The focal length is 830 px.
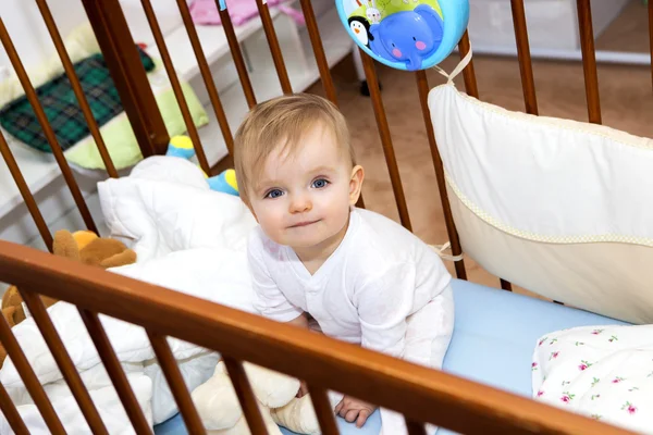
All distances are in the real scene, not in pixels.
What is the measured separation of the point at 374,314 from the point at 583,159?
1.12 ft

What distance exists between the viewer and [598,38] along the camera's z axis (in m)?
2.49

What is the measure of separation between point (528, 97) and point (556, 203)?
6.4 inches

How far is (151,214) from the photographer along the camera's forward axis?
1541mm

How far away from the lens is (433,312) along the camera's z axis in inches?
46.8

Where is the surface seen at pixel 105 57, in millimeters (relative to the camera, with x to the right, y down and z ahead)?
(-449, -325, 1676)

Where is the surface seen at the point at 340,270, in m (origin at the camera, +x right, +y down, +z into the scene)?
(0.02, 0.07, 1.14)

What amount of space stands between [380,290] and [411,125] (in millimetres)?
1320

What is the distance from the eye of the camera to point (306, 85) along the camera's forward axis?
7.41 ft

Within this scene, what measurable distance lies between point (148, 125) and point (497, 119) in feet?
2.83

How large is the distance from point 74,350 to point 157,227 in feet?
1.25

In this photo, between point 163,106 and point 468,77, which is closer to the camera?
point 468,77

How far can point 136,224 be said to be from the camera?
5.07ft

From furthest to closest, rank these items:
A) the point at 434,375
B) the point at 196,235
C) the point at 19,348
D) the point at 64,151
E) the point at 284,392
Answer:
the point at 64,151
the point at 196,235
the point at 284,392
the point at 19,348
the point at 434,375

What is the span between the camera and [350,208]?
1.18 meters

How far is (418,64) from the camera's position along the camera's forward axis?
45.6 inches

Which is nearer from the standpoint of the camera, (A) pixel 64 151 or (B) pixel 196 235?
(B) pixel 196 235

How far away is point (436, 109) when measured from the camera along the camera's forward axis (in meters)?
1.20

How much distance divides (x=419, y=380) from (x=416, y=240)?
27.1 inches

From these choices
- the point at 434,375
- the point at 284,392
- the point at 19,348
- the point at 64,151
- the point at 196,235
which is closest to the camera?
the point at 434,375

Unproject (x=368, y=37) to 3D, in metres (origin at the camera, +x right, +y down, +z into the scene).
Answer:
(0.06, -0.26, 1.19)

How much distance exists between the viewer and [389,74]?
8.72ft

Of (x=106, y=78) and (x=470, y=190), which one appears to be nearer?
(x=470, y=190)
